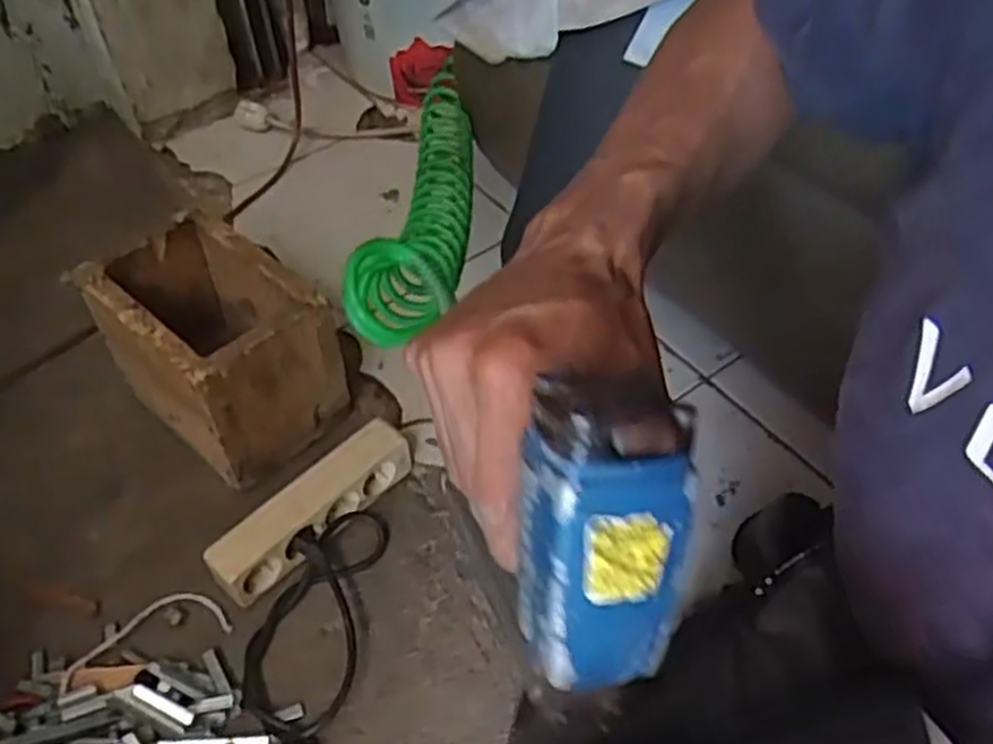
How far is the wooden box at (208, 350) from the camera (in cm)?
81.6
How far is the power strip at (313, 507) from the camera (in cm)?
77.2
